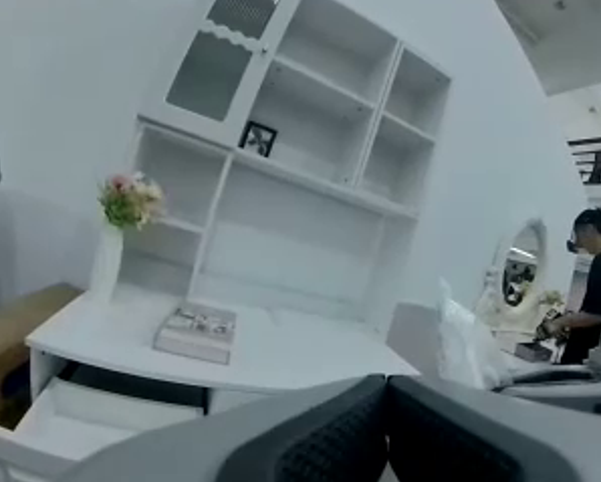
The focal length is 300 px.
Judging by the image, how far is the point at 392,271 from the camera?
4.035ft

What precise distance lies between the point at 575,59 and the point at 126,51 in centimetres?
660.6

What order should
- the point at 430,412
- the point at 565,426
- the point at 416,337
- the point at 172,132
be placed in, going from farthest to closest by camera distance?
1. the point at 416,337
2. the point at 172,132
3. the point at 430,412
4. the point at 565,426

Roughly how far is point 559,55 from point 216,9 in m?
6.363

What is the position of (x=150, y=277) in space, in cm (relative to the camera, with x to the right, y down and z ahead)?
(-56.5, 13.5, 114.5)

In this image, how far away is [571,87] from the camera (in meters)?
3.739

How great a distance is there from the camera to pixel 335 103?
113.7 centimetres

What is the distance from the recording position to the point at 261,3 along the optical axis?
0.897 m

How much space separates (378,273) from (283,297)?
0.428 metres

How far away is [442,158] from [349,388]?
1.596 metres

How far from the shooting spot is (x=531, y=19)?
3520 millimetres

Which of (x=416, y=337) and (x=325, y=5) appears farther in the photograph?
(x=416, y=337)

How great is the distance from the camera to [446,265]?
152.1cm

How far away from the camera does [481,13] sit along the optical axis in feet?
4.618

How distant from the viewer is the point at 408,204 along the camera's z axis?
3.961 feet

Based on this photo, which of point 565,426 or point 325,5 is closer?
point 565,426

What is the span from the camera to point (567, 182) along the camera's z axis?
1792 millimetres

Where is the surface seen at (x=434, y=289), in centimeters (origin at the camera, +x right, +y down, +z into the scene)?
(70.9, 27.0, 151.1)

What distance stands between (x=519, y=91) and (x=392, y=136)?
1219mm

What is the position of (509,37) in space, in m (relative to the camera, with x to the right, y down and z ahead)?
(1.332, -1.422, 1.485)

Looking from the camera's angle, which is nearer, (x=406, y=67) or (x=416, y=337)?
(x=406, y=67)

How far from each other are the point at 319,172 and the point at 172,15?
90.6 cm

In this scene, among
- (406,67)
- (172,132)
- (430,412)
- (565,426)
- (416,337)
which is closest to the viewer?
(565,426)
